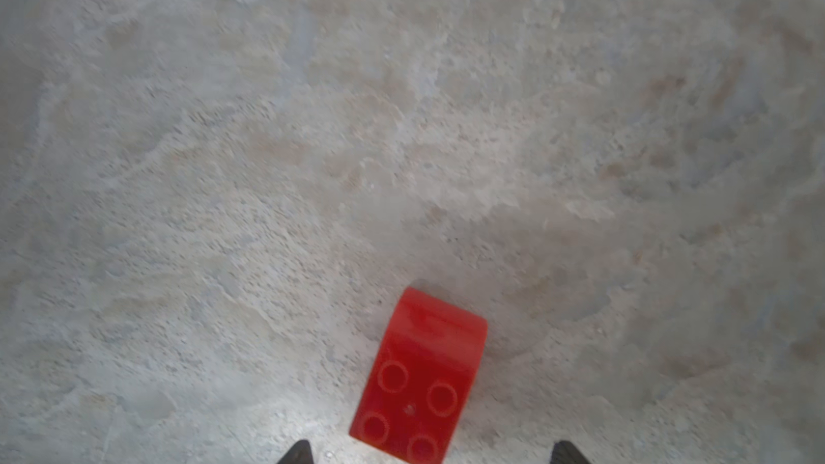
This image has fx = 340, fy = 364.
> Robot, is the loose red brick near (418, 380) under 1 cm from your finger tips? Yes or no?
no
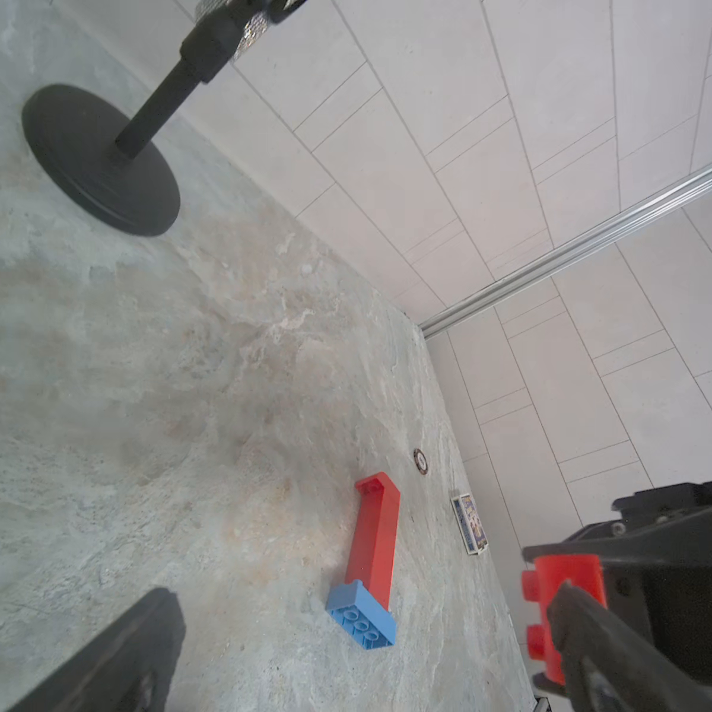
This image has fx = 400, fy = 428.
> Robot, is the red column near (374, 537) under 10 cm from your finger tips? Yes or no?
no
